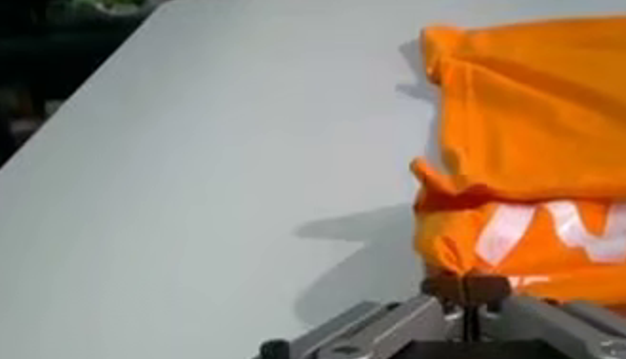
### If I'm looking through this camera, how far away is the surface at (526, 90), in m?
Roughly 0.348 m from the viewpoint.

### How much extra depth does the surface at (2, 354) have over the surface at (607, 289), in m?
It's 0.057 m farther away.

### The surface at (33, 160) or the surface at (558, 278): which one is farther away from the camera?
The surface at (33, 160) lies farther out.

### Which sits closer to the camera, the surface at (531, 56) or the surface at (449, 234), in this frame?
The surface at (449, 234) is in front.

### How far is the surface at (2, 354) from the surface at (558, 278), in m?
Around 0.216 m.

